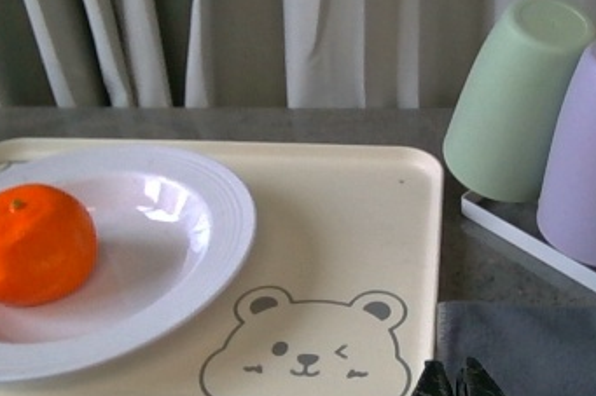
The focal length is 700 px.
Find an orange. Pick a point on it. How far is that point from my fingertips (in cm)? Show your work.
Where the fingertips would meet: pixel (451, 380), depth ≈ 10.0 cm
Orange: pixel (30, 238), depth ≈ 39.6 cm
Forward = object depth - fingertip depth = 39.6 - 10.0 = 29.6 cm
Right of the fingertips ≈ -21.7 cm
Down from the fingertips ≈ -1.5 cm
Distance = √(forward² + right² + down²) = √(29.6² + (-21.7)² + (-1.5)²) = 36.7 cm
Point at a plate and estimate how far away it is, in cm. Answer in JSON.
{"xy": [173, 215], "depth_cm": 48.4}
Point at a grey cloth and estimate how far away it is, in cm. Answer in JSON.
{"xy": [554, 356], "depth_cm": 36.2}
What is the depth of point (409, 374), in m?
0.373
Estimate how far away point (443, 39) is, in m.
0.595
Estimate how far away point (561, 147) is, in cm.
35.3
